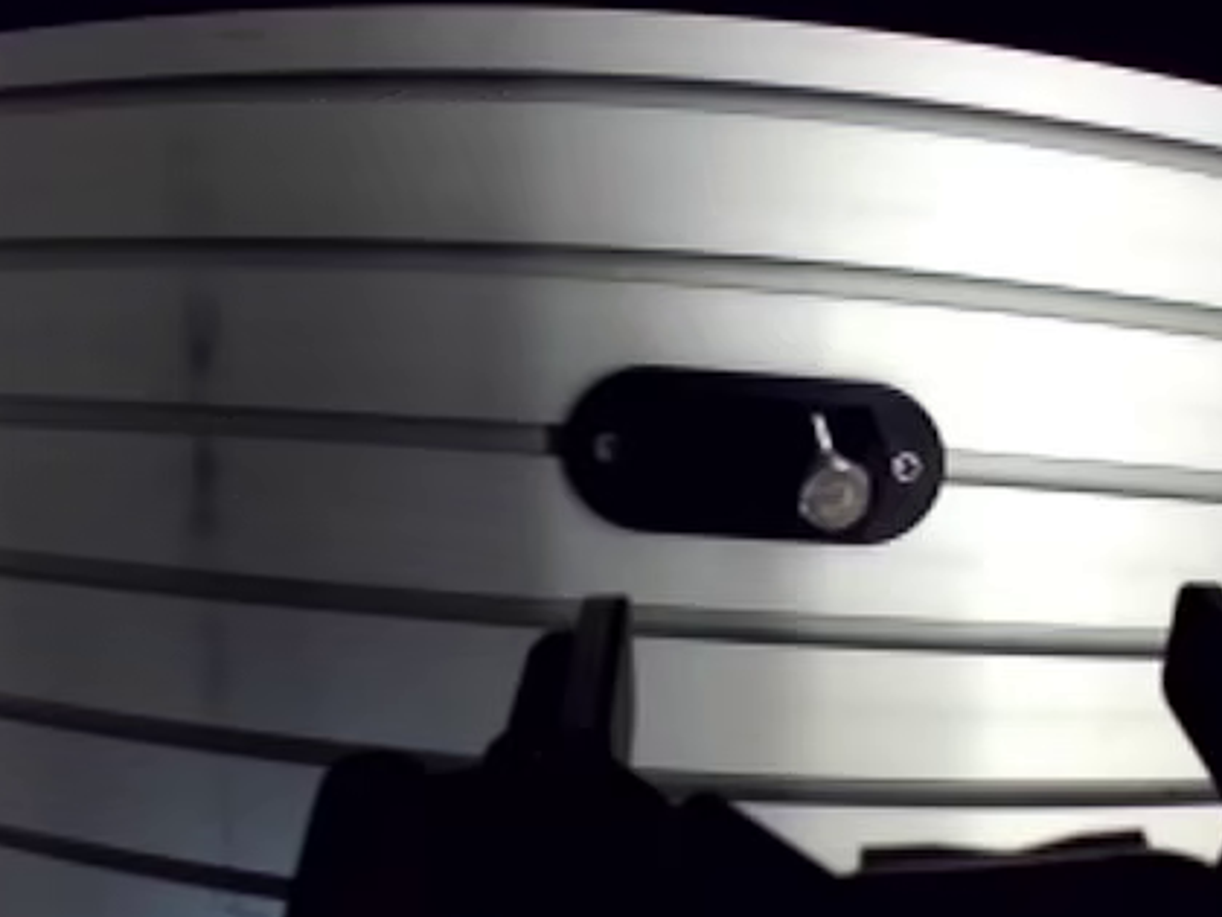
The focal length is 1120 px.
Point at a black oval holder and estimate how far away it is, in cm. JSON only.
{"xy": [705, 455], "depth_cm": 30.1}
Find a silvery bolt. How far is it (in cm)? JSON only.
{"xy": [830, 490], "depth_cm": 26.3}
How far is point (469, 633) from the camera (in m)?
0.32
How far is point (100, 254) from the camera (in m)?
0.30
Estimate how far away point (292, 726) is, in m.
0.32
